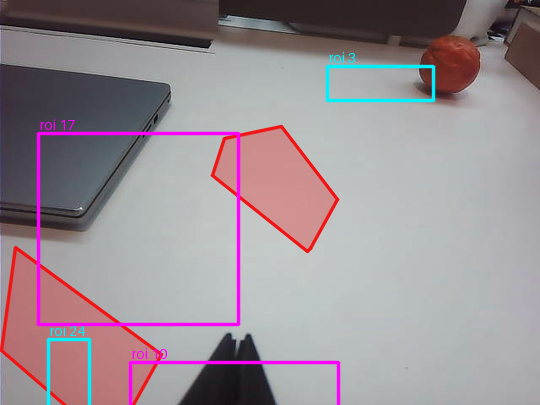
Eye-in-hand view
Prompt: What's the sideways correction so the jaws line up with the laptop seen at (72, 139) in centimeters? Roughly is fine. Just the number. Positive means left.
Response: 17

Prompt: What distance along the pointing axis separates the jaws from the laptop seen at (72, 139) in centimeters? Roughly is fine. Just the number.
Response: 24

